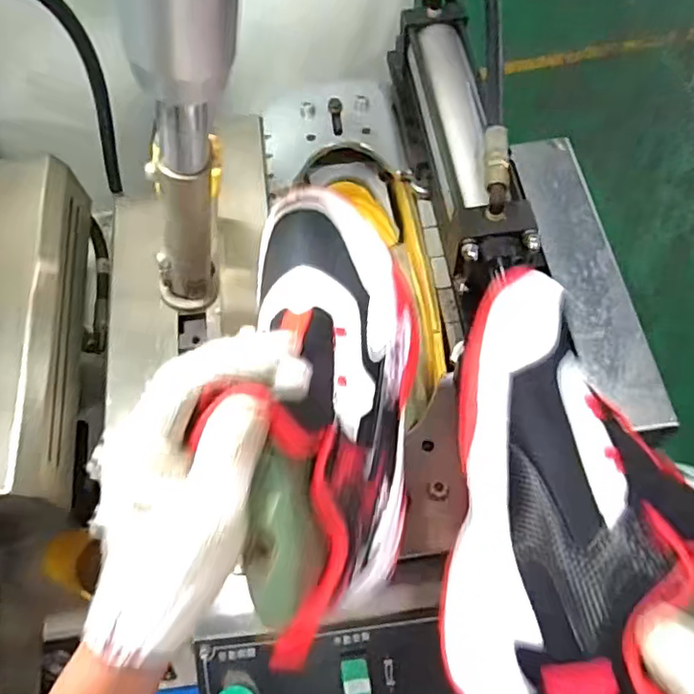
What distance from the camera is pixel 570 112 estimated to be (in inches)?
73.20

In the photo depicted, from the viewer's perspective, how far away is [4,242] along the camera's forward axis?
1.921 ft

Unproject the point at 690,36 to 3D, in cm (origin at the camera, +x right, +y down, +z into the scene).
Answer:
(122.5, -110.6, 216.3)

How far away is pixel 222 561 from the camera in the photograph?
290mm

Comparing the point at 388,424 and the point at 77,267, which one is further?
the point at 77,267

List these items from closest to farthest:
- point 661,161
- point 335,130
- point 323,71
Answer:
point 335,130 < point 323,71 < point 661,161

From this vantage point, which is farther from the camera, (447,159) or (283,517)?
(447,159)

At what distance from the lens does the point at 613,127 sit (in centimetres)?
182.3

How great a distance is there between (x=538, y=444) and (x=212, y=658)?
0.406m

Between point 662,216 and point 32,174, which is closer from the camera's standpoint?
point 32,174

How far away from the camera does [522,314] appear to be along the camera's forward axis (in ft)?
1.247

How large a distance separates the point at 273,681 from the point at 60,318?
1.302 feet

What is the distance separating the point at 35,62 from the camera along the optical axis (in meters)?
0.768

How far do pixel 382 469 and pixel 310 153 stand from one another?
45.4 cm

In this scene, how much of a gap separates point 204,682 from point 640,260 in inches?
67.85

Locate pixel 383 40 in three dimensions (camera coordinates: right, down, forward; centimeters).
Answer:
(4.8, -39.5, 78.2)

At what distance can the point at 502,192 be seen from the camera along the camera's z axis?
516mm

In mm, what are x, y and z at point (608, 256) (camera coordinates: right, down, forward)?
(274, -95, 636)

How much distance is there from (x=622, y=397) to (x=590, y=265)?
0.481ft

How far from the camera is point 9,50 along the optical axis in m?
0.740

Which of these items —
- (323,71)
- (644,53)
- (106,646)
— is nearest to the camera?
(106,646)

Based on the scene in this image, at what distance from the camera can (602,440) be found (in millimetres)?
341

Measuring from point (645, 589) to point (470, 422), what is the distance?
4.99 inches
